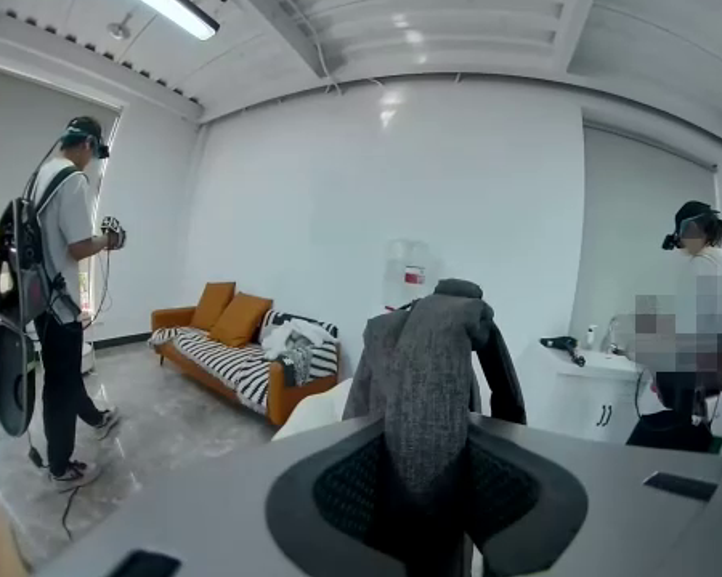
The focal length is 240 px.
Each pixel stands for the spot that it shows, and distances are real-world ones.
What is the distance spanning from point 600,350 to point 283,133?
3154 mm

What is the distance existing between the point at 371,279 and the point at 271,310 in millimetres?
961

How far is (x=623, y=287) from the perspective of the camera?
1.04 metres

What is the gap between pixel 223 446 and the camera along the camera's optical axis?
4.050 feet

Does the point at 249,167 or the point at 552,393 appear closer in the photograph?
the point at 552,393

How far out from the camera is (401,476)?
0.242 feet

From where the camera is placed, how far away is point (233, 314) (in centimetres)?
202.2

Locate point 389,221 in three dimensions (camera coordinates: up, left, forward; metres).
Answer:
(0.477, -0.191, 1.691)

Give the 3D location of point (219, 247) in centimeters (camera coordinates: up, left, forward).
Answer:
(42.0, 148.5, 243.4)

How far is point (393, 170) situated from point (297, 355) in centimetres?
141.1

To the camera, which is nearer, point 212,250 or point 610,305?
point 610,305

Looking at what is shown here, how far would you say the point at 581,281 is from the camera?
1.17 metres

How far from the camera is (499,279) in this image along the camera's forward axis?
1.39 m

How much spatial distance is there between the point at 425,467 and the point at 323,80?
2.52m

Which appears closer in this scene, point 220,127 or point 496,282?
point 496,282

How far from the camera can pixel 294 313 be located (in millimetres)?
2046

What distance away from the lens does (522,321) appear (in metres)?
1.32

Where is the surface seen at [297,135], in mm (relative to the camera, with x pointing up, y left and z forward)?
(1379, 619, 2032)

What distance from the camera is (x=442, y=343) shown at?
0.271 ft

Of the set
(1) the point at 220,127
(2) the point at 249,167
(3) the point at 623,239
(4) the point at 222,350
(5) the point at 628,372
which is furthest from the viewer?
(1) the point at 220,127

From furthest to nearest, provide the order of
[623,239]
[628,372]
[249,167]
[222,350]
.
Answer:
[249,167] > [222,350] > [623,239] > [628,372]

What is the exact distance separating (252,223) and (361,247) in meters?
1.16

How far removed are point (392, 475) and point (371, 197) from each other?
182.5 cm
